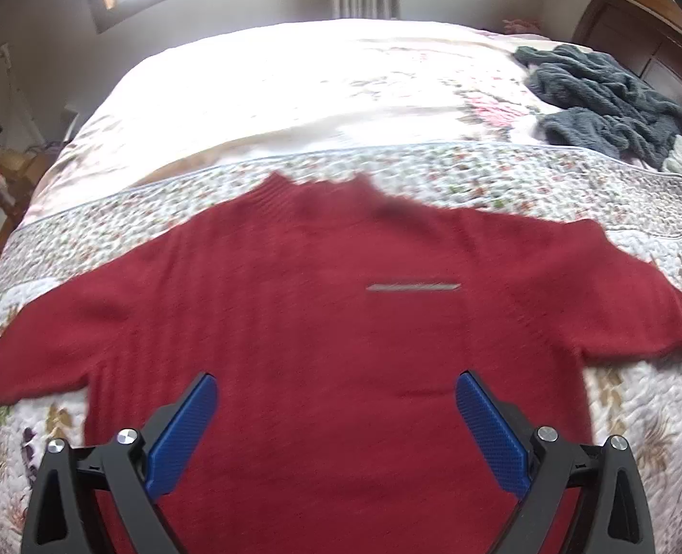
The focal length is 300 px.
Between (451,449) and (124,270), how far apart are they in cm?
37.8

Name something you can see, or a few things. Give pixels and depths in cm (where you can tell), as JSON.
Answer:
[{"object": "wooden headboard", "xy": [645, 43]}, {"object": "quilted bed", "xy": [432, 173], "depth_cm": 34.4}, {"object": "small grey label", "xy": [413, 288], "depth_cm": 25.7}, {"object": "red sweater", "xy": [318, 326], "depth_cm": 24.0}]

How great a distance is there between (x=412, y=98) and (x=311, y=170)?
0.855ft

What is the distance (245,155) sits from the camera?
1.261 feet

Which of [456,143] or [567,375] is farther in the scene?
[456,143]

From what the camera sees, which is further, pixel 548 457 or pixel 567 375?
pixel 567 375

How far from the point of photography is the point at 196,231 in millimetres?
295

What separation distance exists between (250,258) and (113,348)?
174mm

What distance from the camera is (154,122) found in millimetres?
490

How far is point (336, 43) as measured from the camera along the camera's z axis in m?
0.64

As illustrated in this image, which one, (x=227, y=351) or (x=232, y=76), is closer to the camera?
(x=227, y=351)

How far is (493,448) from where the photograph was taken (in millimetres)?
74

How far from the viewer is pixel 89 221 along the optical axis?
341 mm

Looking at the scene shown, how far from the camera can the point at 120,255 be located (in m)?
0.30

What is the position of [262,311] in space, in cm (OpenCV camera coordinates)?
(-6.8, 2.9, 24.8)

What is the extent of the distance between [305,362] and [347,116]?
375mm

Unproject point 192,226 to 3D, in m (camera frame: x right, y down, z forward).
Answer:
(-0.167, -0.059, 0.299)

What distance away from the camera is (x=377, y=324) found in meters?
0.24
